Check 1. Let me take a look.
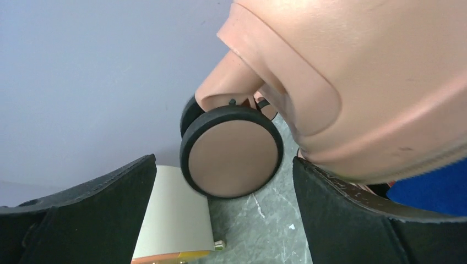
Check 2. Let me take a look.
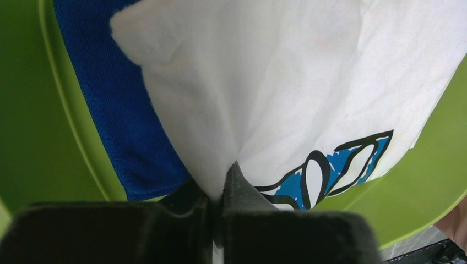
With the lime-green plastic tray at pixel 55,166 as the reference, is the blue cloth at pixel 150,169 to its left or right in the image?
right
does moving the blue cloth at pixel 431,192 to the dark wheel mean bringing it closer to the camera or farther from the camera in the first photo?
closer
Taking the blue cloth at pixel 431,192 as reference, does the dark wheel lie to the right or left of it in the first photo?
left
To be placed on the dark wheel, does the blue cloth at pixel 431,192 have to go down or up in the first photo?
up
